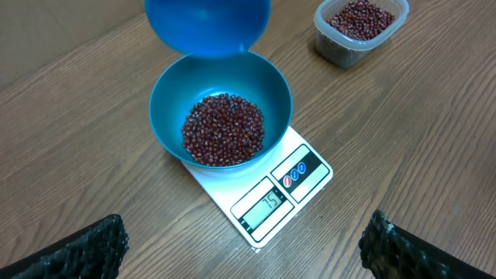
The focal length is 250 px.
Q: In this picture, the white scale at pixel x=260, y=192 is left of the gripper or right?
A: Right
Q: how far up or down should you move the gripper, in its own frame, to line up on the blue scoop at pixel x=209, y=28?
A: Up 6.4 centimetres
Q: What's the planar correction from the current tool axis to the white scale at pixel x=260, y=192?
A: Right 1.5 centimetres, then down 13.6 centimetres
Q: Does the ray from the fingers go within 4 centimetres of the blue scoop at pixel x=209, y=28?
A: No
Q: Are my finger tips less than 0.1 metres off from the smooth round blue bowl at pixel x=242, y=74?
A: No
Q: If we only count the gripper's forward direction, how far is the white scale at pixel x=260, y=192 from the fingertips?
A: Approx. 19.8 centimetres
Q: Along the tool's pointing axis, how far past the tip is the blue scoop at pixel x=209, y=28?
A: Approx. 14.7 centimetres
